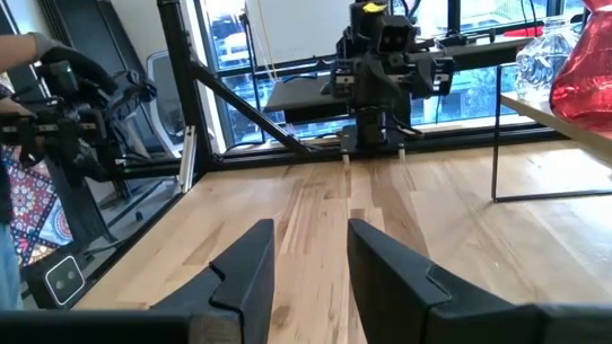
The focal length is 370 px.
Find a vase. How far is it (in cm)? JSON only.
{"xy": [541, 58], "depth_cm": 36.9}
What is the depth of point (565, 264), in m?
0.356
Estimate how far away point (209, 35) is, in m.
3.731
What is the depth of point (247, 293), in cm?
6.2
